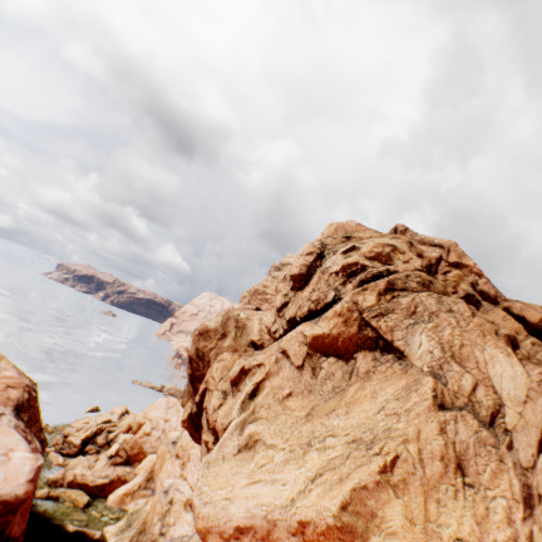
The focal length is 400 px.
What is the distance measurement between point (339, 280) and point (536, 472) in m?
16.4

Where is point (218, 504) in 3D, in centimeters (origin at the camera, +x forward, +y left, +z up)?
(2036, 248, -1165)

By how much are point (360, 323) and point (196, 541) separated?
52.7 ft

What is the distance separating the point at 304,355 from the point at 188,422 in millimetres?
12324

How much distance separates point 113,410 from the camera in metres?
62.6

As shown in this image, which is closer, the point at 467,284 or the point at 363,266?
the point at 363,266

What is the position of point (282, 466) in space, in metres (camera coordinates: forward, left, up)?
(21.45, -0.73, -10.37)

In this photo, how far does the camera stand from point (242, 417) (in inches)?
971

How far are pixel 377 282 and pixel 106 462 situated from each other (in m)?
42.1

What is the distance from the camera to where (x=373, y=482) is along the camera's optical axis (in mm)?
19665

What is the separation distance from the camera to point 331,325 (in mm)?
27211

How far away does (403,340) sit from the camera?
1033 inches

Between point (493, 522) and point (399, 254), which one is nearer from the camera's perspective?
point (493, 522)

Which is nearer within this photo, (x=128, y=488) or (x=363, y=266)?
(x=363, y=266)

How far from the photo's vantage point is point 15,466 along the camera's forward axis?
2539 cm

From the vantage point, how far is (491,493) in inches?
810

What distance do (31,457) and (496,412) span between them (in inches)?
1143

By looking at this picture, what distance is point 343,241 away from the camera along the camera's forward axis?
33.9 m

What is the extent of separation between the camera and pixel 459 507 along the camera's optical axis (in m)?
19.7

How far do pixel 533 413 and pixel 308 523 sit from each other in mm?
16338

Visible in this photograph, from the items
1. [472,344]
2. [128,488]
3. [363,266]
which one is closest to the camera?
[472,344]

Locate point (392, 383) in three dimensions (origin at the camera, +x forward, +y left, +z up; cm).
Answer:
(2444, -755, -698)

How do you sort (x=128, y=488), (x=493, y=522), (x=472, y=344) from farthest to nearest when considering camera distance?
(x=128, y=488) → (x=472, y=344) → (x=493, y=522)
